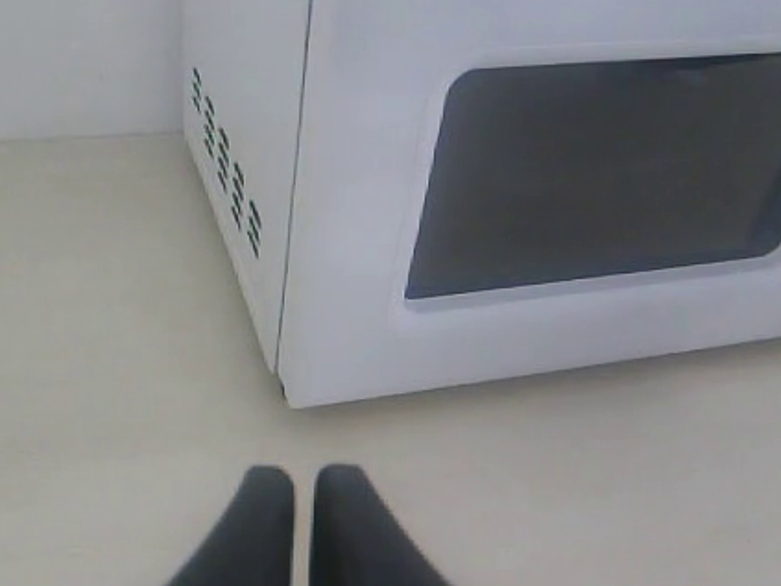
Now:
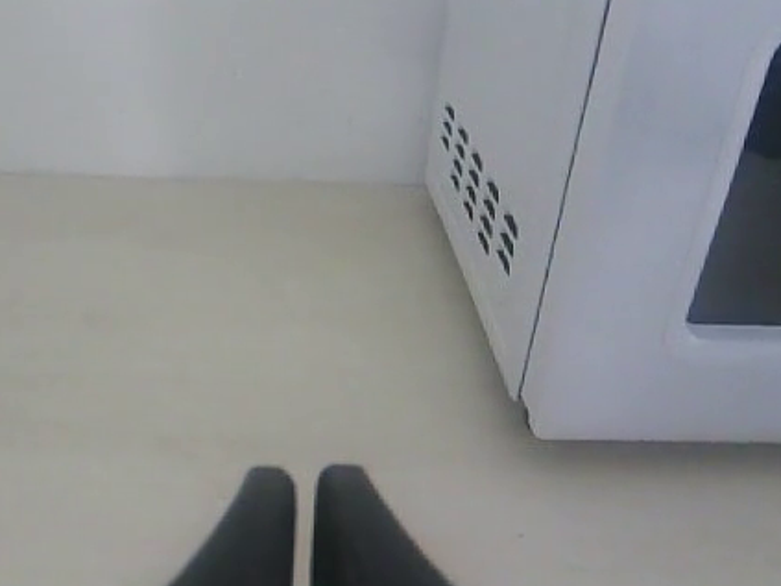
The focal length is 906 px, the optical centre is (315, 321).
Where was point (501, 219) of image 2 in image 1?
[247, 203]
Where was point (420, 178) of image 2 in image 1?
[177, 124]
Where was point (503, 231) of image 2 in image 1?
[250, 216]
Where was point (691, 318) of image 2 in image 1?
[407, 295]
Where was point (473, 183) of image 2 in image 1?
[222, 157]
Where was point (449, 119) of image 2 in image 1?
[197, 82]
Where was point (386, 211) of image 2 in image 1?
[149, 165]
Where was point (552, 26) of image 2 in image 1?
[268, 38]
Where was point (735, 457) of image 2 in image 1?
[459, 393]
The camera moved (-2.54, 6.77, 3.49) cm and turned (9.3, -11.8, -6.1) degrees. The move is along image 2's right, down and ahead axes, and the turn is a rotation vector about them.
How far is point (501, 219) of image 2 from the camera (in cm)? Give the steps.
Same point in image 1: (247, 203)
Lens distortion: small
Without the rotation = (247, 203) rotated by (-9.3, 11.8, 6.1) degrees = (439, 354)
Disparity in y = 354 - 219 = 135 px
Pixels from centre = 354 - 321 = 33 px
Depth = (focal length * move down - pixels from centre * move ahead) / disparity = (906 * 6.77 - 33 * 3.49) / 135 = (6133.62 - 115.17) / 135 = 6018.45 / 135 = 44.6 cm
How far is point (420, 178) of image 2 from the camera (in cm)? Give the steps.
Same point in image 1: (177, 124)
Lens distortion: small
Without the rotation = (177, 124) rotated by (-9.3, 11.8, 6.1) degrees = (379, 272)
Disparity in y = 272 - 178 = 94 px
Pixels from centre = 272 - 321 = -49 px
Depth = (focal length * move down - pixels from centre * move ahead) / disparity = (906 * 6.77 - (-49) * 3.49) / 94 = (6133.62 - (-171.01)) / 94 = 6304.63 / 94 = 67.1 cm
